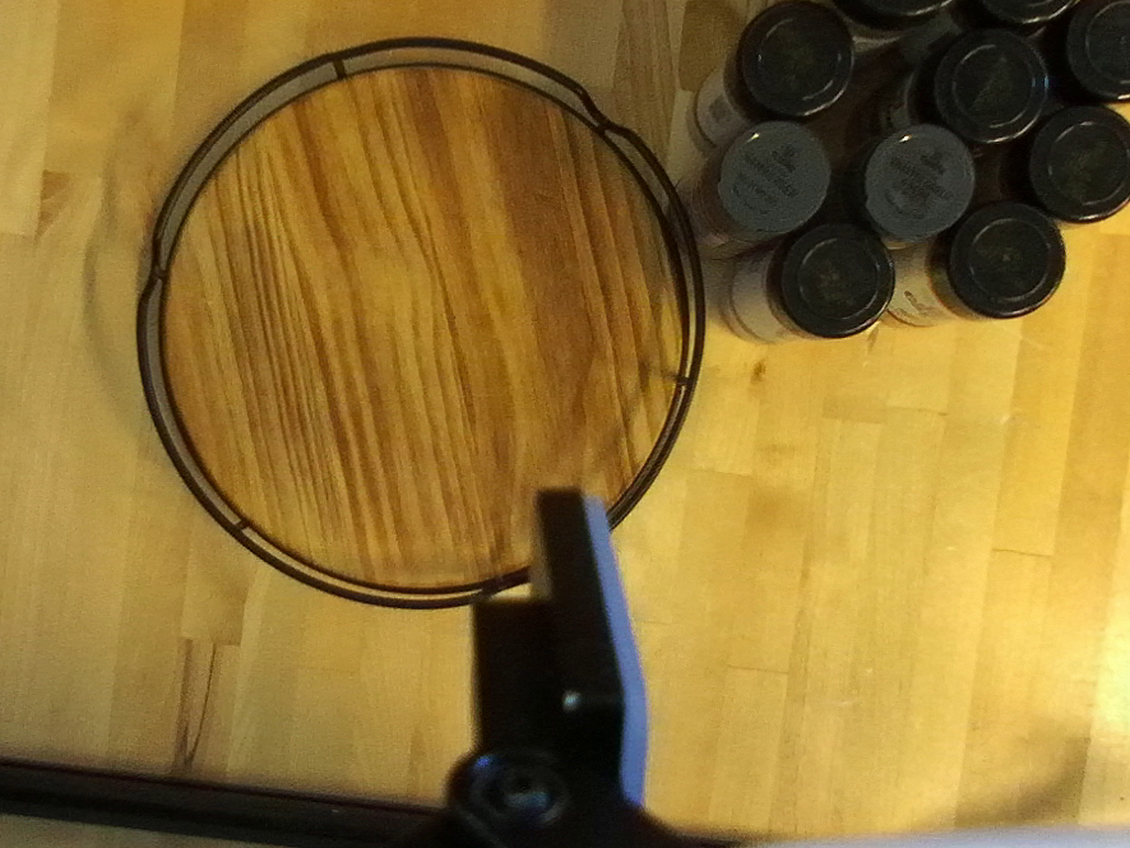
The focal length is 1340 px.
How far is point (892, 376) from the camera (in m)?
0.609
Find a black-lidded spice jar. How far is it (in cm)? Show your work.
Location: (805, 290)
Edge pixels: (804, 231), (811, 338)
Span in pixels = √((811 - 804)² + (338 - 231)²) = 107 px
Real span ≈ 4.0 cm
Depth = focal length · real span / span in pixels = 1340 · 4.0 / 107 = 50.1 cm
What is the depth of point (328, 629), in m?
0.619
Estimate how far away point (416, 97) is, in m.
0.581
